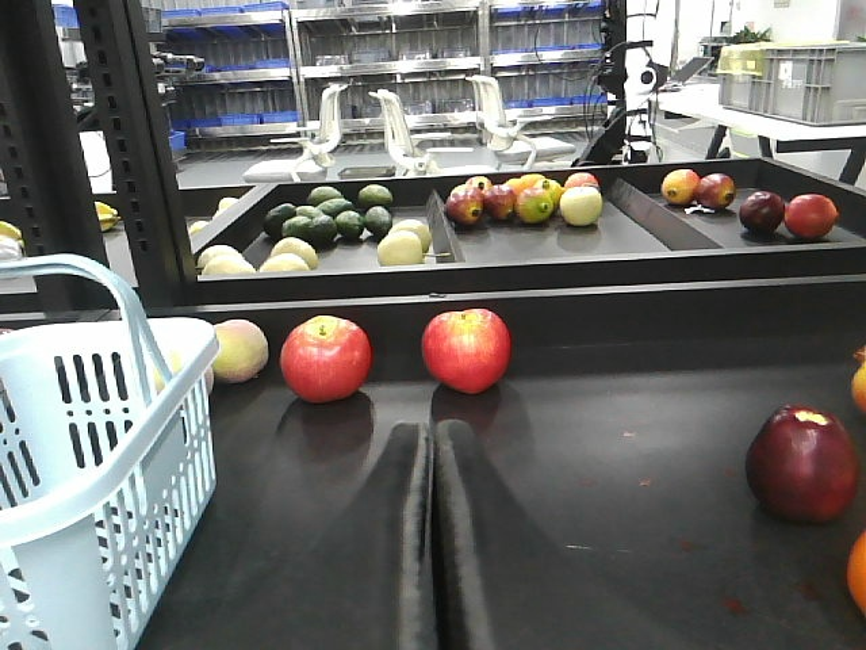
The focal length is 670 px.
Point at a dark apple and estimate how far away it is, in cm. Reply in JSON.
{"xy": [801, 465], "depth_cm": 48.3}
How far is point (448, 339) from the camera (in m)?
0.714
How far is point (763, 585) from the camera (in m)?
0.457
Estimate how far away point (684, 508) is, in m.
0.538
